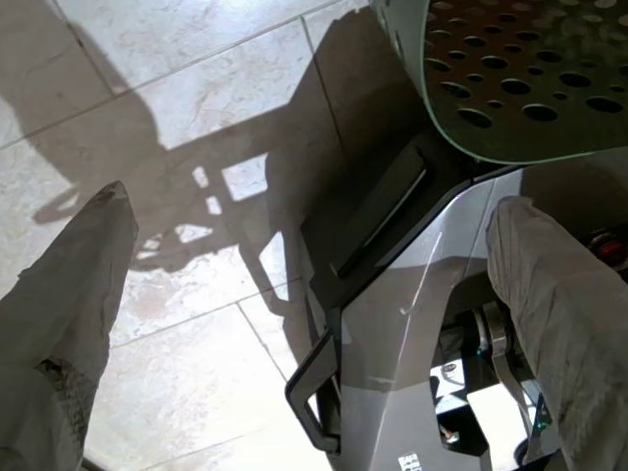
Q1. Would you say pixel x=382, y=270 sits under 20 centimetres away from the camera?
1. Yes
2. No
A1. 2

Q2. Not the pixel distance, the real one: how far is pixel x=382, y=270 from pixel x=61, y=154?
1. 19.5 centimetres
2. 37.4 centimetres
3. 5.3 centimetres
4. 10.2 centimetres
A2. 2

Q3. how far between pixel x=405, y=254 and pixel x=377, y=426
1. 12.8 centimetres
2. 24.6 centimetres
3. 3.5 centimetres
4. 6.7 centimetres
A3. 2

Q4. What's the range from the camera to pixel x=377, y=426?
1. 58.1 centimetres
2. 24.2 centimetres
3. 37.5 centimetres
4. 15.6 centimetres
A4. 1

Q5. Distance of pixel x=405, y=254 from camera < 20 centimetres?
1. Yes
2. No
A5. 2

Q6. distance camera pixel x=374, y=92
1. 252.7 centimetres
2. 125.3 centimetres
3. 62.2 centimetres
A6. 3

Q7. camera to pixel x=424, y=336 distance pls
1. 103.4 centimetres
2. 49.8 centimetres
A7. 2

Q8. How far is pixel x=257, y=16 away from pixel x=424, y=336?
1. 79.1 centimetres
2. 23.3 centimetres
3. 52.6 centimetres
4. 35.0 centimetres
A8. 4

